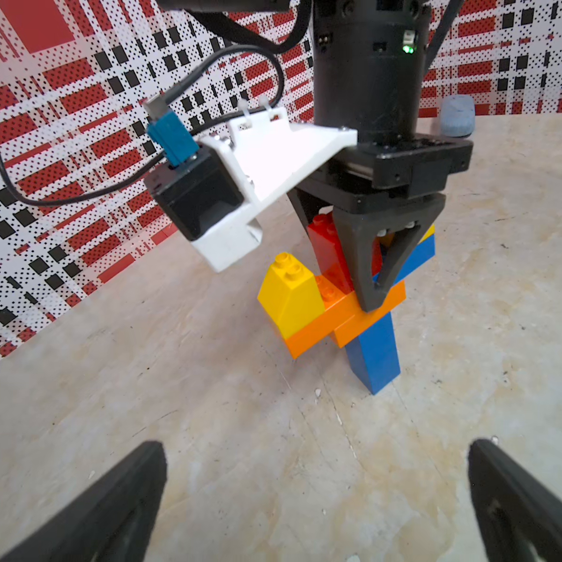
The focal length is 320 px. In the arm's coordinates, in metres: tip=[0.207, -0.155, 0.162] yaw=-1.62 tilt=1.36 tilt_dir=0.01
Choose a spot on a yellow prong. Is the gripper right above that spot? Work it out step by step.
Yellow prong: pixel (290, 292)
Going straight down, the gripper lands: below the picture
Offset right in the picture ~ -0.016 m
Offset up in the picture ~ 0.086 m
Picture right, in the arm's axes = (cos(yaw), sin(yaw)) = (cos(-1.62), sin(-1.62)) = (-0.049, -0.999)
Picture up, in the arm's axes = (-sin(yaw), cos(yaw)) = (0.999, -0.049)
Move = offset right * picture right + offset up * picture up = -0.016 * (-0.049, -0.999) + 0.086 * (0.999, -0.049) = (0.087, 0.012) m
Target = tip + move = (0.207, -0.155) + (0.087, 0.012) = (0.294, -0.143) m
Distance to move = sqrt(0.087**2 + 0.012**2) = 0.088 m
Lined up (within 0.02 m)? 0.088 >= 0.02, so no
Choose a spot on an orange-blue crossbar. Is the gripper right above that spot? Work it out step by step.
Orange-blue crossbar: pixel (344, 315)
Going straight down, the gripper lands: below the picture
Offset right in the picture ~ 0.007 m
Offset up in the picture ~ 0.099 m
Picture right, in the arm's axes = (cos(yaw), sin(yaw)) = (cos(-1.62), sin(-1.62)) = (-0.049, -0.999)
Picture up, in the arm's axes = (-sin(yaw), cos(yaw)) = (0.999, -0.049)
Move = offset right * picture right + offset up * picture up = 0.007 * (-0.049, -0.999) + 0.099 * (0.999, -0.049) = (0.099, -0.012) m
Target = tip + move = (0.207, -0.155) + (0.099, -0.012) = (0.306, -0.167) m
Distance to move = sqrt(0.099**2 + (-0.012)**2) = 0.100 m
Lined up (within 0.02 m)? 0.100 >= 0.02, so no
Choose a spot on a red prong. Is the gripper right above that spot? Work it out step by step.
Red prong: pixel (323, 248)
Going straight down, the gripper lands: below the picture
Offset right in the picture ~ 0.003 m
Offset up in the picture ~ 0.124 m
Picture right, in the arm's axes = (cos(yaw), sin(yaw)) = (cos(-1.62), sin(-1.62)) = (-0.049, -0.999)
Picture up, in the arm's axes = (-sin(yaw), cos(yaw)) = (0.999, -0.049)
Move = offset right * picture right + offset up * picture up = 0.003 * (-0.049, -0.999) + 0.124 * (0.999, -0.049) = (0.124, -0.009) m
Target = tip + move = (0.207, -0.155) + (0.124, -0.009) = (0.331, -0.164) m
Distance to move = sqrt(0.124**2 + (-0.009)**2) = 0.124 m
Lined up (within 0.02 m)? 0.124 >= 0.02, so no
